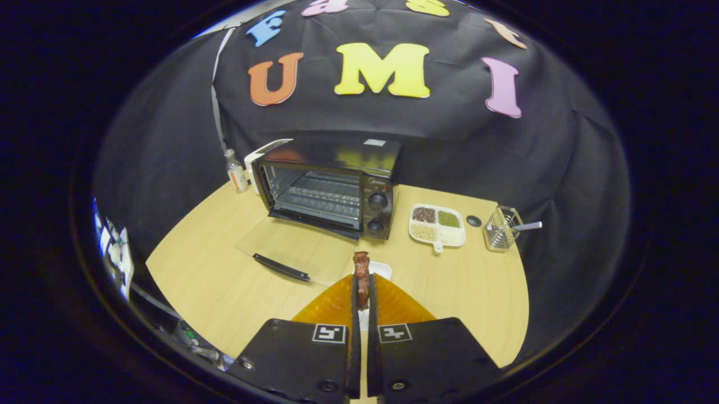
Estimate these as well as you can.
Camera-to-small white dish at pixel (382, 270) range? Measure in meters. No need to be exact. 0.33 m.
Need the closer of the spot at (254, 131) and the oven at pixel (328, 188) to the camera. The oven at pixel (328, 188).
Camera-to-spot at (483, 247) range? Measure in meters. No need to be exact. 0.39 m.
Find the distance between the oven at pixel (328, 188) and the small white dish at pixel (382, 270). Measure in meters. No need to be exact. 0.31 m.
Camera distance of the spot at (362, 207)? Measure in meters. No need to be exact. 0.36 m.
